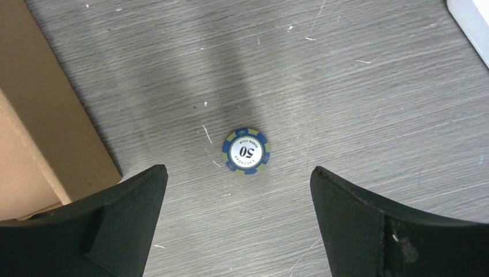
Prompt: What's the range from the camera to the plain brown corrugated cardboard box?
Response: 14.6 centimeters

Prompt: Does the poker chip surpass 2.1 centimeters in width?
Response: Yes

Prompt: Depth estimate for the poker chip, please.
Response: 20.8 centimeters

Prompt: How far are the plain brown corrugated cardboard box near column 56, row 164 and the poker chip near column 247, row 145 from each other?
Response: 13.0 centimeters

